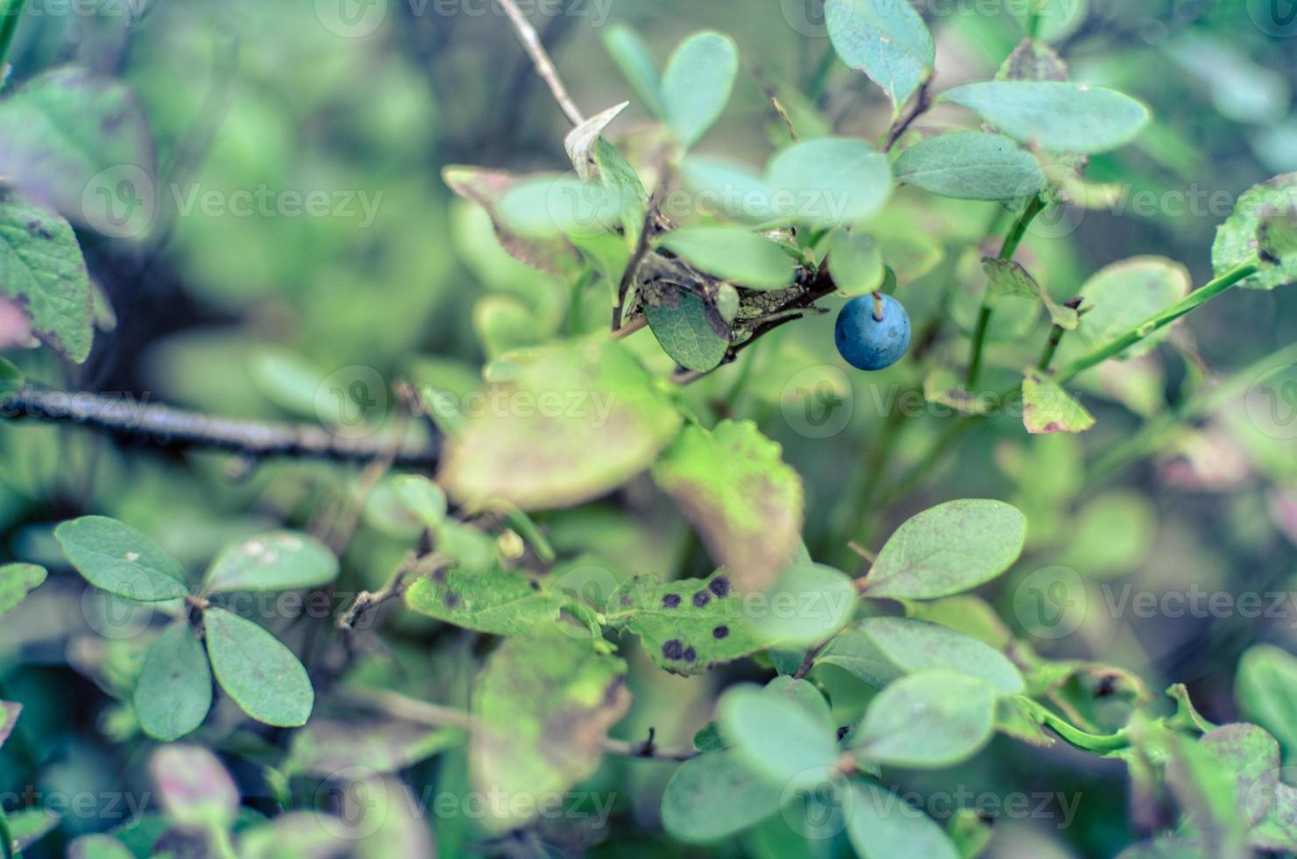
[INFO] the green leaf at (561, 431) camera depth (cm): 11
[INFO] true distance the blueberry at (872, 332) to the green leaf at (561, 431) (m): 0.04
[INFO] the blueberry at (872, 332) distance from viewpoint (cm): 13
